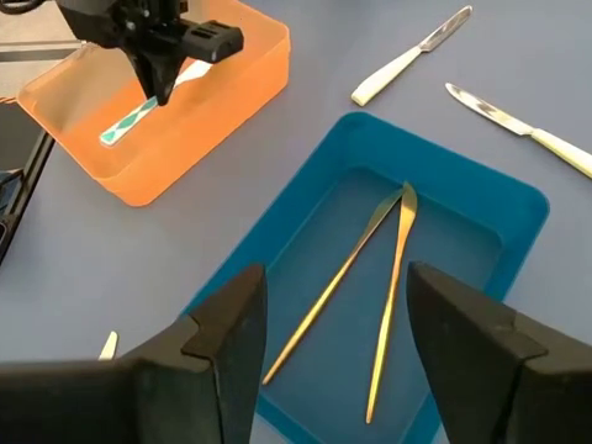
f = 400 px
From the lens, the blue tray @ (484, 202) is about 351 mm away.
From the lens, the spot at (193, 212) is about 418 mm away.
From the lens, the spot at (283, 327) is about 349 mm away.
